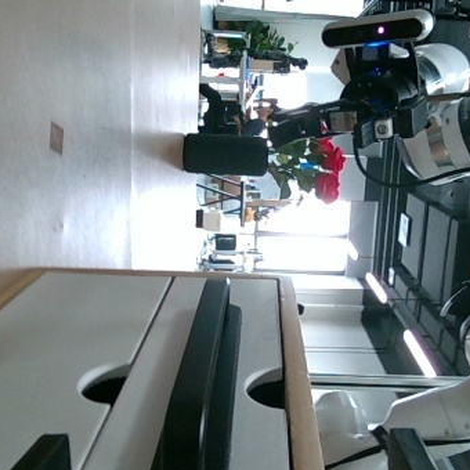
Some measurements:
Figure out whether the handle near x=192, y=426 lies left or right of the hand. Looks like left.
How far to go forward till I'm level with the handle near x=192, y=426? The handle near x=192, y=426 is 2.0 centimetres ahead.
